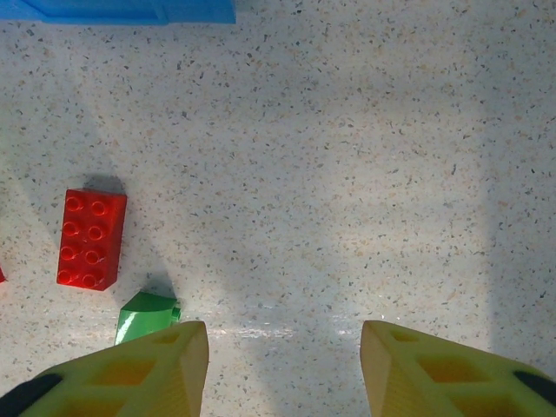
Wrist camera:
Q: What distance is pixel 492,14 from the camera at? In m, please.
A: That's 0.228 meters.
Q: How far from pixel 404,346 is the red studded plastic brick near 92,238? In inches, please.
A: I'd say 8.0 inches.
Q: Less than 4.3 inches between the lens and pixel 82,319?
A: no
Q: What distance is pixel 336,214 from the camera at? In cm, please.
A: I'd estimate 24.1 centimeters.
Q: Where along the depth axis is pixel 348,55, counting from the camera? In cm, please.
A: About 22.8 centimeters.
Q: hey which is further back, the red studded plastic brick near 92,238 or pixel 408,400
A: The red studded plastic brick near 92,238 lies farther out.
